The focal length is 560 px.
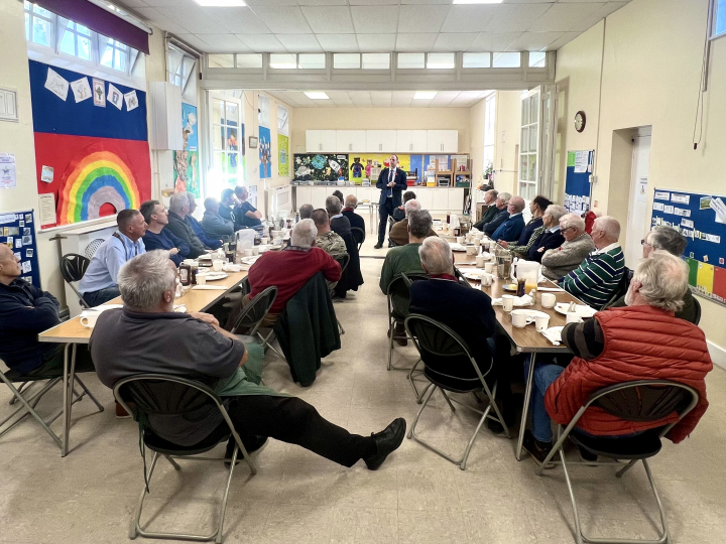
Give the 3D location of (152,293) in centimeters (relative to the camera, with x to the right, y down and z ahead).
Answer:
(-79, 8, 207)

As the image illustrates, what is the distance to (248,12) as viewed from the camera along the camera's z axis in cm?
608

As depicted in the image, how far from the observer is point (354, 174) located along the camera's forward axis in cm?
1533

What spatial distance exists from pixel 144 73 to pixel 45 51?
1.80m

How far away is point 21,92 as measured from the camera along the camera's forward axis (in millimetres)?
4425

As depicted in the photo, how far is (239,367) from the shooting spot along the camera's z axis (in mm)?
2380

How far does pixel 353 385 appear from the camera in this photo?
391cm

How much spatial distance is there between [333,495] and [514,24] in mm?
5899

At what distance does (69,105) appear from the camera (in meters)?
5.13

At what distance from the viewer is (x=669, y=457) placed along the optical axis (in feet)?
9.88

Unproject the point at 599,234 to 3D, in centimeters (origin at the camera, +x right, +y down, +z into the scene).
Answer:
(155, -25, 371)

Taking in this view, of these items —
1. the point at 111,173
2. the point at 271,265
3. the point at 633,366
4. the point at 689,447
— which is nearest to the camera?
the point at 633,366

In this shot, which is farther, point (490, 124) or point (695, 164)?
point (490, 124)

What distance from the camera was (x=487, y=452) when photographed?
3.00 meters

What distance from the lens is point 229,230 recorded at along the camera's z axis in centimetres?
681

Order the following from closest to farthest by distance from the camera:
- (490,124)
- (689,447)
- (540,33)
(689,447) < (540,33) < (490,124)

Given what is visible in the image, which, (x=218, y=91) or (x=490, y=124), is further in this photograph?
(x=490, y=124)

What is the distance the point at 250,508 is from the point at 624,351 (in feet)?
5.62

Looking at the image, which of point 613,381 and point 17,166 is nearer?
point 613,381

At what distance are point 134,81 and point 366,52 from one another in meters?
3.26

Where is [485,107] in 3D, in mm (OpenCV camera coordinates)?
(2824, -3808, 12956)

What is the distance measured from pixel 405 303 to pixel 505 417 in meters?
1.18

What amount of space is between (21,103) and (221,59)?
490cm
